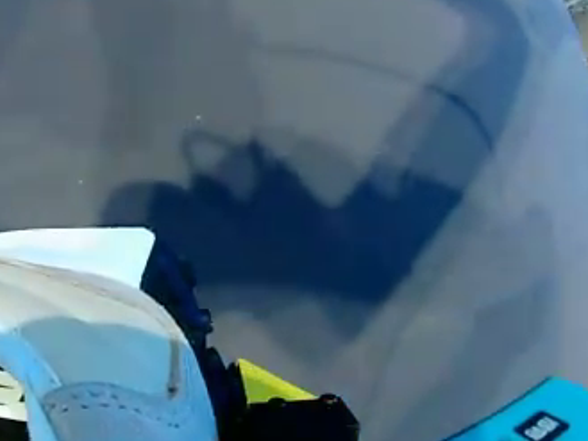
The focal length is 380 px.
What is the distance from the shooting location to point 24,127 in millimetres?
242

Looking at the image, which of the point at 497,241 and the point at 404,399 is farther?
the point at 497,241

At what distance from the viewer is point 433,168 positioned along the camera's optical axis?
342 millimetres

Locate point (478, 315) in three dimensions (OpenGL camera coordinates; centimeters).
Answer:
(19.9, -9.6, -35.7)

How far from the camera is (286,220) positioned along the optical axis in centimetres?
30.0

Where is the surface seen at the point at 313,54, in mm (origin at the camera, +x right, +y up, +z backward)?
(23, 145, -312)

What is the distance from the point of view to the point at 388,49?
33.4 centimetres

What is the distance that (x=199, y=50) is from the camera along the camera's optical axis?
11.17 inches

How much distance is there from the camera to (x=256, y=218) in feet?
0.963

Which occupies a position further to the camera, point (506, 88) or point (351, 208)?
point (506, 88)

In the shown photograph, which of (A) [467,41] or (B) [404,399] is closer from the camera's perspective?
(B) [404,399]

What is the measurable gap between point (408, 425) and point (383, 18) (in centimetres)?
40.4

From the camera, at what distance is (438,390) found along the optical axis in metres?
0.344

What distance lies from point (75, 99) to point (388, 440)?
0.427 meters

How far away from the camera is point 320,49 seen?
1.030ft

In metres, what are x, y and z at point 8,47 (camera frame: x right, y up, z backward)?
(-0.241, 0.157, -0.235)

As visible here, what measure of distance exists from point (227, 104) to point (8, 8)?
0.771 feet

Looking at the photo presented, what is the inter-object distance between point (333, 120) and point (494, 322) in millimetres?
275

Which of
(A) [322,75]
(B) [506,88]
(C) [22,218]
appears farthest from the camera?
(B) [506,88]

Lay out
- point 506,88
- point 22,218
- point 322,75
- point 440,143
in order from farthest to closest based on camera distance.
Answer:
1. point 506,88
2. point 440,143
3. point 322,75
4. point 22,218

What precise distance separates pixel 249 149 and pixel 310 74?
0.289 ft

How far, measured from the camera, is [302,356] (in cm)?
30.3

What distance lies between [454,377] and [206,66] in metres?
0.382
